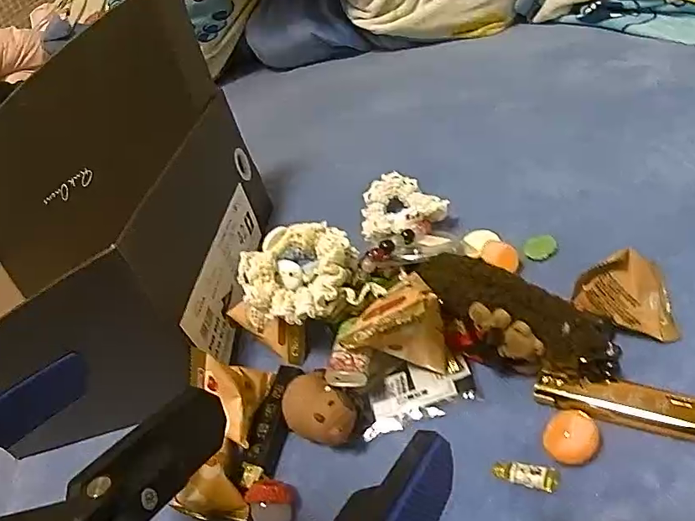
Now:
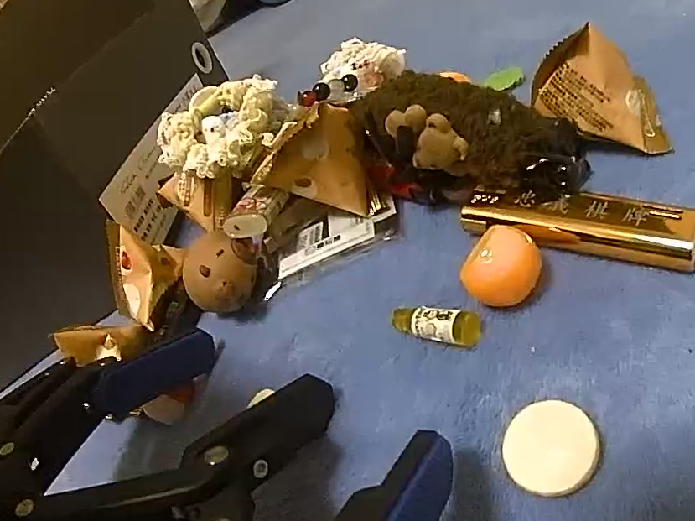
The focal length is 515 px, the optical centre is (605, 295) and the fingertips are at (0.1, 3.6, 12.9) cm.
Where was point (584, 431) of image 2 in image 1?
out of view
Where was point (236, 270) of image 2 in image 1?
[345, 417]
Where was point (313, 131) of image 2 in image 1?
[410, 312]
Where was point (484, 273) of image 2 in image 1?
[564, 446]
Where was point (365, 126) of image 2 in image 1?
[451, 310]
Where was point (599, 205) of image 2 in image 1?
[636, 393]
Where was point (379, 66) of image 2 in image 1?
[427, 216]
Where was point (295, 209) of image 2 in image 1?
[379, 359]
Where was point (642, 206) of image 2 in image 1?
[665, 396]
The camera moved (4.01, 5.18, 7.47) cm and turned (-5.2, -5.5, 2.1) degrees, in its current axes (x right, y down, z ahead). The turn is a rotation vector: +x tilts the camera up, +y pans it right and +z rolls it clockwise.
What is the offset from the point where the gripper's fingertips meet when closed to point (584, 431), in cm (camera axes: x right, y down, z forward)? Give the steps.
In image 1: out of view, so can't triangulate
Depth by eye ≈ 12.6 cm
Right of the camera = (x − centre x) × depth ÷ focal length = (584 − 605) × 12.6 ÷ 515 = -0.5 cm
Down from the camera = (y − centre y) × depth ÷ focal length = (431 − 295) × 12.6 ÷ 515 = 3.3 cm
Offset = (right, down, depth) − fingertips = (-0.5, 3.3, 12.6) − (0.1, 3.6, 12.9) = (-0.6, -0.3, -0.3) cm
Between the fingers? yes
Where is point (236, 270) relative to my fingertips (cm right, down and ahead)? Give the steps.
In image 1: (345, 417)
Lens distortion: too large to triangulate
Depth by eye ≈ 15.9 cm
Right of the camera ≈ -14.0 cm
Down from the camera ≈ -0.9 cm
Offset = (right, down, depth) − fingertips = (-14.0, -0.9, 15.9) − (0.1, 3.6, 12.9) = (-14.1, -4.5, 3.0) cm
Between the fingers? no
